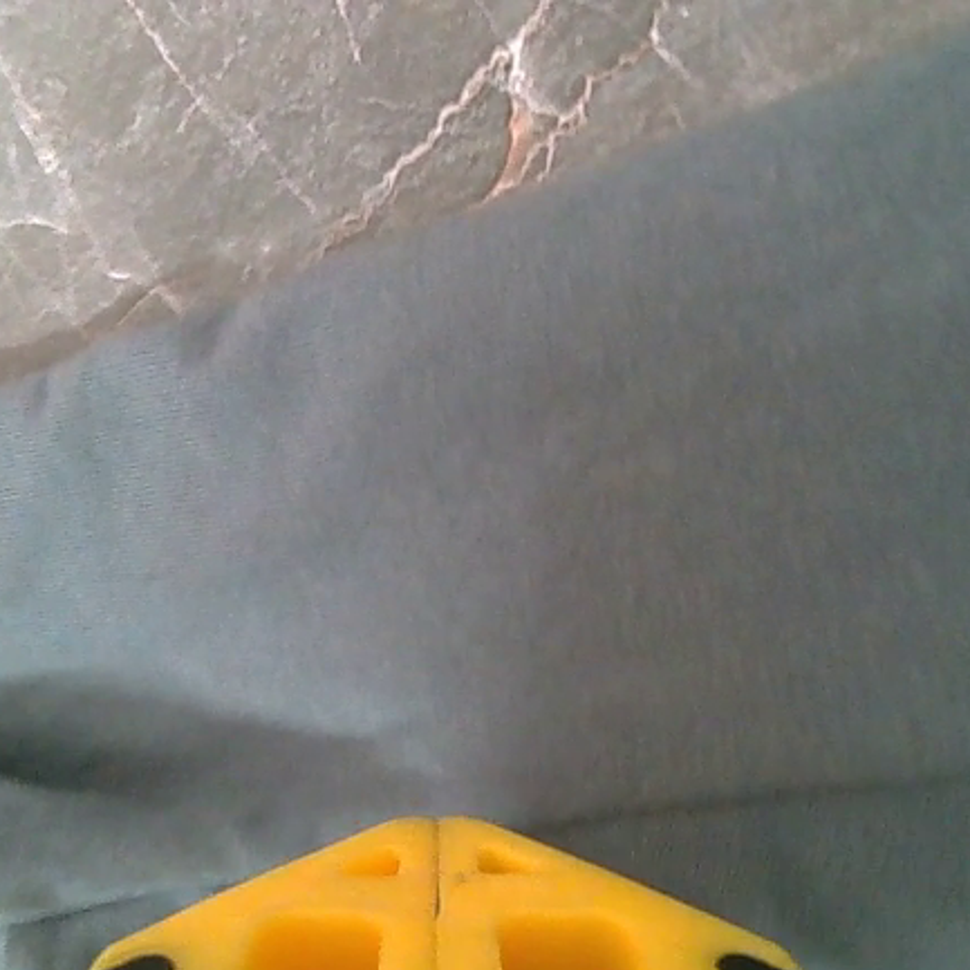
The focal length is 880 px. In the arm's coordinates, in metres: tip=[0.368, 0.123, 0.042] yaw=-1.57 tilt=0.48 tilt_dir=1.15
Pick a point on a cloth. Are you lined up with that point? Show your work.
Cloth: at (668, 516)
Where the gripper would land: (507, 776)
Gap right in the image ≈ 0.017 m
Gap up in the image ≈ 0.035 m
Image right, in the arm's axes = (cos(yaw), sin(yaw)) = (cos(-1.57), sin(-1.57)) = (0.001, -1.000)
Image up, in the arm's axes = (-sin(yaw), cos(yaw)) = (1.000, 0.001)
Move = gap right * image right + gap up * image up = 0.017 * (0.001, -1.000) + 0.035 * (1.000, 0.001) = (0.035, -0.017) m
Goal = tip + move = (0.368, 0.123) + (0.035, -0.017) = (0.403, 0.106) m
Length of the move = sqrt(0.035^2 + (-0.017)^2) = 0.039 m
Lined up (within 0.02 m)? 0.039 >= 0.02, so no
